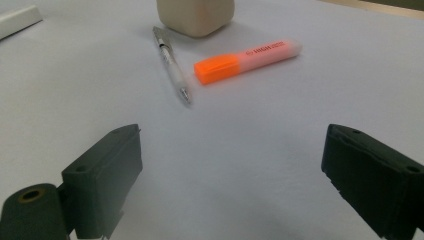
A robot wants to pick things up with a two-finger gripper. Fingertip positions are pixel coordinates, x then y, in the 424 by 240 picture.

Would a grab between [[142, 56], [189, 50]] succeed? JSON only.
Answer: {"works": true}

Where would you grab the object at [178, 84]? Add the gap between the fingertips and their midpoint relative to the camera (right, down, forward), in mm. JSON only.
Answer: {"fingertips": [[153, 63], [184, 57]], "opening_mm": 34, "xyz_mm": [-46, -64, 234]}

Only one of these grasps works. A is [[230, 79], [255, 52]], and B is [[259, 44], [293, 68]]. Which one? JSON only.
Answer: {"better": "B", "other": "too_narrow"}

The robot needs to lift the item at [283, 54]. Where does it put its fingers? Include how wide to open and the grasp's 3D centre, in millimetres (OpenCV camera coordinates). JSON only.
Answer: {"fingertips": [[228, 52], [259, 80]], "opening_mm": 57, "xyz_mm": [32, -56, 223]}

